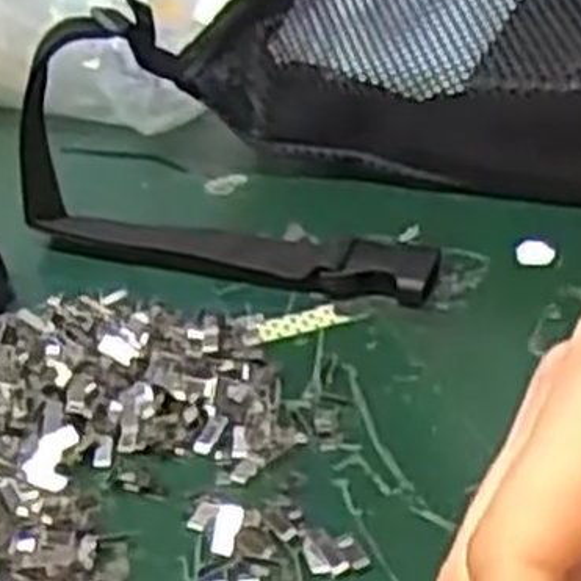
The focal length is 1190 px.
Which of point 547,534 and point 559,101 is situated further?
point 559,101

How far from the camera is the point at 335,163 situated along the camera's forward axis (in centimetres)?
52.2

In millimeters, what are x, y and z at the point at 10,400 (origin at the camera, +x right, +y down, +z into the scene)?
(-91, 35, 381)

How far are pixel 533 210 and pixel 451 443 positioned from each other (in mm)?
147

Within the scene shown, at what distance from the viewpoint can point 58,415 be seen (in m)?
0.381

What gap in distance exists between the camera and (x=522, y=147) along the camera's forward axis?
0.471 metres

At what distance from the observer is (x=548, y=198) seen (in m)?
0.484

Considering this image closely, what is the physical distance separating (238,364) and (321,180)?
0.479ft

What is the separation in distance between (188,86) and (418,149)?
0.107m

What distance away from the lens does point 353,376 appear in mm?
401

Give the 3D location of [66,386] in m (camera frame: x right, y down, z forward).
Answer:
(-0.074, 0.031, 0.389)

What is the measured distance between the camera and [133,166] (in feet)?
1.839

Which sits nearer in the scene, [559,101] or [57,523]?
[57,523]

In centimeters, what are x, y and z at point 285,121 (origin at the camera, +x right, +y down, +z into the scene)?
(-0.2, -7.3, 51.9)

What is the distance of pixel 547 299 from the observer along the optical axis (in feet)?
1.409

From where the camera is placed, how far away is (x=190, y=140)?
1.842 feet

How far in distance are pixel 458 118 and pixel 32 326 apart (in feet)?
0.614

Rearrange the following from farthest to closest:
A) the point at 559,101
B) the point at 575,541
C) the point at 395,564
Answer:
the point at 559,101
the point at 395,564
the point at 575,541

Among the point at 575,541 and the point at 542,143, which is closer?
the point at 575,541

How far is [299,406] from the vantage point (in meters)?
0.389

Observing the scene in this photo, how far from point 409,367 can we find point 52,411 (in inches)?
4.71

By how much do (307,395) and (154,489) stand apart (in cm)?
6.2

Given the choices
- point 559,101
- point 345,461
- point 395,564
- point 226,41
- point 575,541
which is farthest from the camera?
point 226,41
